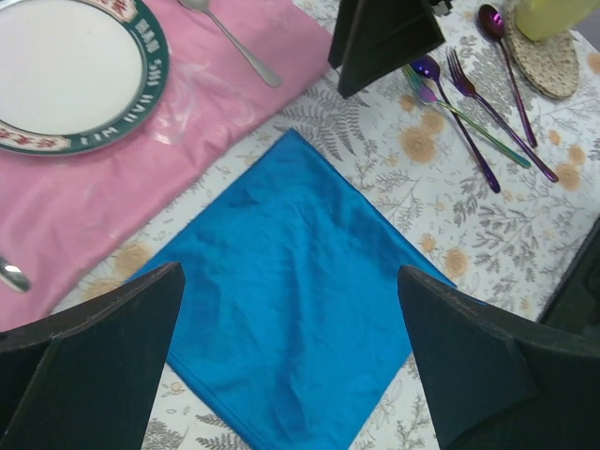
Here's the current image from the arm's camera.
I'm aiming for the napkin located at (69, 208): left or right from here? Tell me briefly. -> With the gripper as reference, the napkin located at (69, 208) sits to the left.
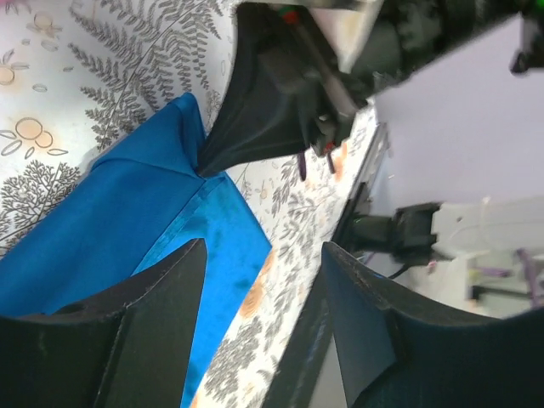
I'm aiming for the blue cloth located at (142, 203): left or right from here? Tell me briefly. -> With the gripper as reference, the blue cloth located at (142, 203) sits to the left.
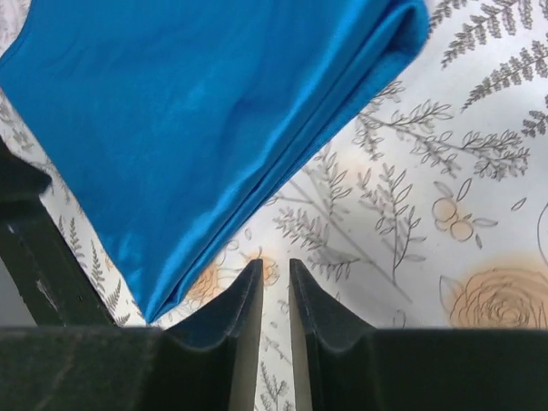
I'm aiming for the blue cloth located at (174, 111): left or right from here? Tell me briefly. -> With the gripper as reference, the blue cloth located at (174, 111) sits to the left.
